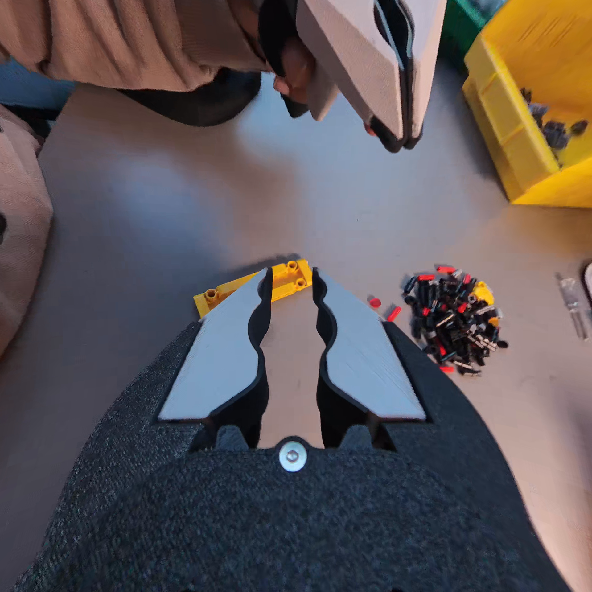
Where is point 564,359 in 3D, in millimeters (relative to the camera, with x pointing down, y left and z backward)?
(58, -245, -226)

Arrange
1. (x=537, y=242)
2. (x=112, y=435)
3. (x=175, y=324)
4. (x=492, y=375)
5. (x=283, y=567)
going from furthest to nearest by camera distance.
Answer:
(x=537, y=242) > (x=492, y=375) > (x=175, y=324) > (x=112, y=435) > (x=283, y=567)

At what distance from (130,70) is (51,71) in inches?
2.62

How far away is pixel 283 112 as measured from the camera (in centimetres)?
25.8

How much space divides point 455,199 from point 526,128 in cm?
8.5

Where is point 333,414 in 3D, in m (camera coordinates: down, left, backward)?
(0.035, -0.011, -0.074)

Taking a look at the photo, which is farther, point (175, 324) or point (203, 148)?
point (203, 148)

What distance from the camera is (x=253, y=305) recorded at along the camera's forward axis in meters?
0.103

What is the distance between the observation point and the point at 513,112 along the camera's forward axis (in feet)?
0.832

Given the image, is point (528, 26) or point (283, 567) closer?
point (283, 567)

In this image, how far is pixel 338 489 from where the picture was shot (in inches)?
1.85

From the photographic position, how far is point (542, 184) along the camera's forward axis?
239 millimetres

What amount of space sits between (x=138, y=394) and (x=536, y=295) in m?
0.331

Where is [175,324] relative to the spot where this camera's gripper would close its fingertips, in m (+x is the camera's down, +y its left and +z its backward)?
(0.034, 0.084, -0.020)

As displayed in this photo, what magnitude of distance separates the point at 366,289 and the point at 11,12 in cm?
31.6

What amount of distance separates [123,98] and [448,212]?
1.077ft

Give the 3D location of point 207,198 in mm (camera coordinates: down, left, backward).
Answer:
(-82, 74, -208)

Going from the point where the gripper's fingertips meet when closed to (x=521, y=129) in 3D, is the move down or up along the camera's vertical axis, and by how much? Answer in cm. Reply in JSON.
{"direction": "up", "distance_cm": 15.1}

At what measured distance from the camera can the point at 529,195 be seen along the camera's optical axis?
10.37 inches

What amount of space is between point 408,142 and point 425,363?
8.7cm

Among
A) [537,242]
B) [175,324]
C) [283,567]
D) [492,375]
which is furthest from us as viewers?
[537,242]

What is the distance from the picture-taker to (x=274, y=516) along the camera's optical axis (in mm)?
43

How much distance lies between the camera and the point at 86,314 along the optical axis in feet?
0.538

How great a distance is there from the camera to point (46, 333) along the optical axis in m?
0.156

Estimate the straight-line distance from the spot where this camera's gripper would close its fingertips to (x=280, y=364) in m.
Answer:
0.069

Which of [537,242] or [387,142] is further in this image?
[537,242]

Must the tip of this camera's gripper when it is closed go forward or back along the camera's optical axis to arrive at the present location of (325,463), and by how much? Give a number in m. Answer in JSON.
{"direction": "back", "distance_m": 0.102}
